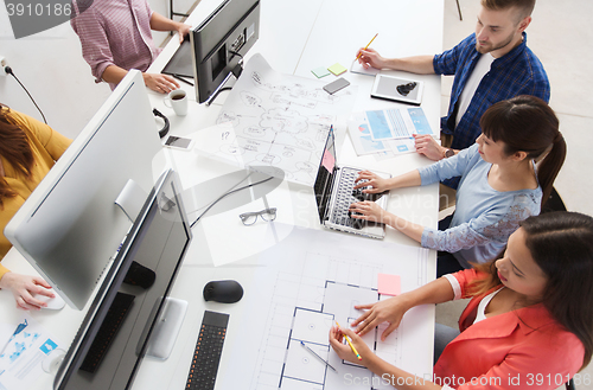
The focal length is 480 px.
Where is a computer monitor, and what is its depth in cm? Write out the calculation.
Location: (88, 196)
Opposite edges: (48, 281), (140, 75)
Span in the image = √((140 − 48)² + (281 − 75)²) = 226 px
Actual span ≈ 45.9 cm
Depth = focal length × actual span / span in the image = 480 × 45.9 / 226 = 97.5 cm
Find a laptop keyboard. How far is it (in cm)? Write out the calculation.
Location: (348, 199)
Opposite edges: (345, 225), (350, 168)
Span in the image = √((350 − 345)² + (225 − 168)²) = 57 px
Actual span ≈ 16.6 cm
Depth = focal length × actual span / span in the image = 480 × 16.6 / 57 = 139.8 cm
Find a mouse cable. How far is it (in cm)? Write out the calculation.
Location: (227, 195)
Opposite edges: (190, 225), (273, 177)
Span in the image = √((273 − 190)² + (225 − 177)²) = 96 px
Actual span ≈ 28.1 cm
Depth = focal length × actual span / span in the image = 480 × 28.1 / 96 = 140.5 cm
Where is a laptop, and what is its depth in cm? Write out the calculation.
Location: (344, 195)
Opposite edges: (327, 134), (364, 236)
Span in the image = √((364 − 327)² + (236 − 134)²) = 109 px
Actual span ≈ 31.3 cm
Depth = focal length × actual span / span in the image = 480 × 31.3 / 109 = 137.8 cm
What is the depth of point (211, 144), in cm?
150.2
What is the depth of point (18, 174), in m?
1.322
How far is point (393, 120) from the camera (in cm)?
163.4
